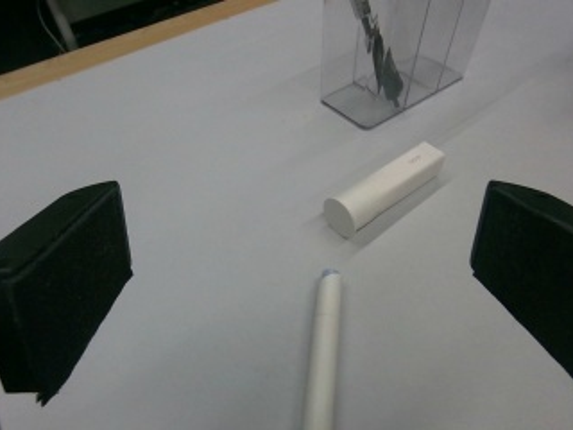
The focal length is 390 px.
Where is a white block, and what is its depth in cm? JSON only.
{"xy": [382, 187], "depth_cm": 24.1}
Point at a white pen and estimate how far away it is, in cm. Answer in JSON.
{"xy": [323, 350], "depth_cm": 18.7}
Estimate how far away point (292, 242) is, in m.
0.24
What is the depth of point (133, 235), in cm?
25.7
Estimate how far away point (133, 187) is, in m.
0.29
